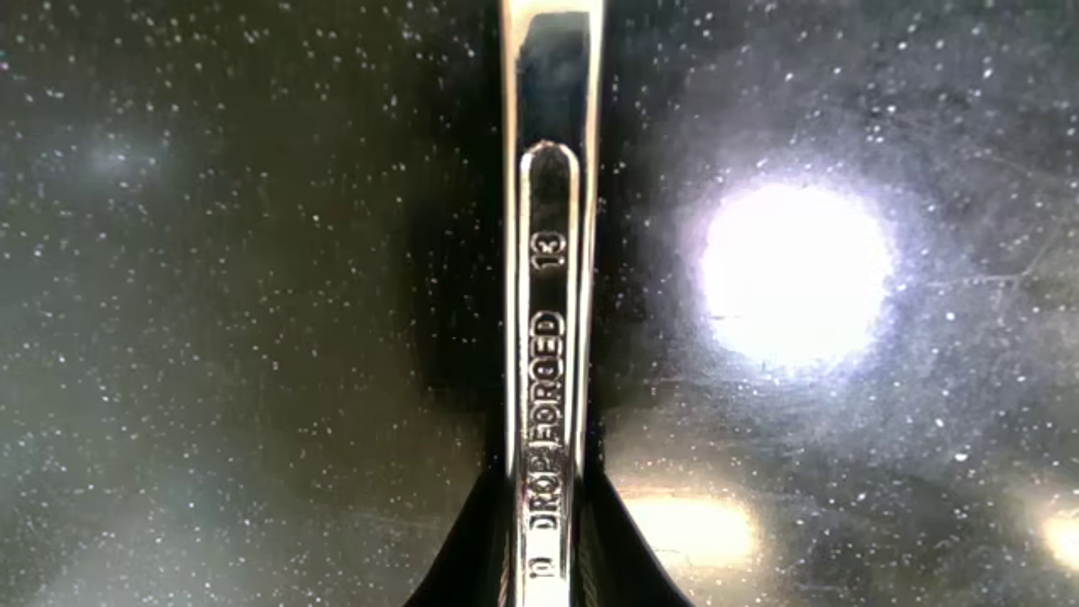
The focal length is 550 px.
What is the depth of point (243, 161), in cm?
7.5
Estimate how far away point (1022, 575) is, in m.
0.10
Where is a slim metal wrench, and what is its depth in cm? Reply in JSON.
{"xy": [552, 27], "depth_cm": 6.6}
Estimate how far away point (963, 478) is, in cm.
9.1
